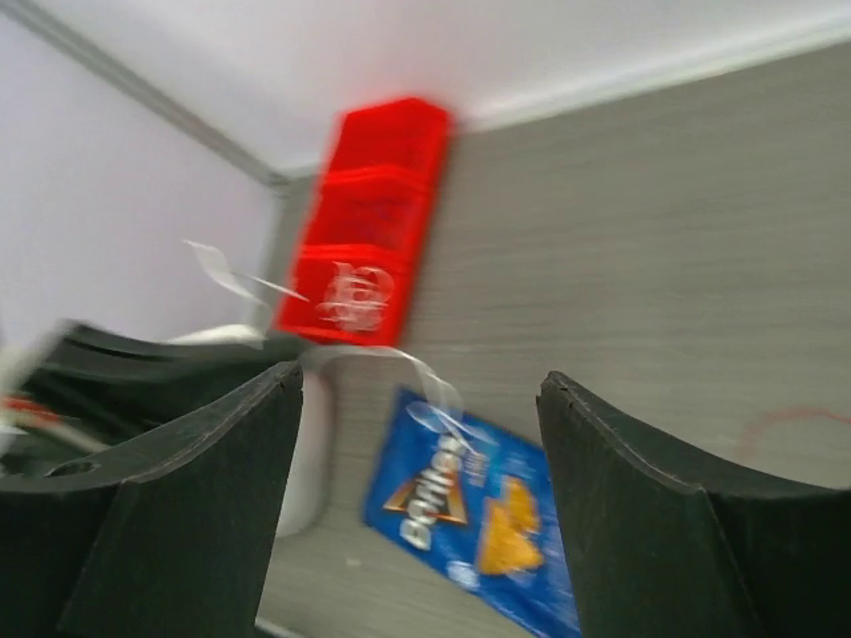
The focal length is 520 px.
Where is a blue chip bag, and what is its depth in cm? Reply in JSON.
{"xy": [459, 497], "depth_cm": 56.7}
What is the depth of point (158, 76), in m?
0.81
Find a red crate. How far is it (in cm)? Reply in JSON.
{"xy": [403, 133], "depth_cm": 80.4}
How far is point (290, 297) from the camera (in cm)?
74.5
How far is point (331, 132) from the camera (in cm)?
87.7
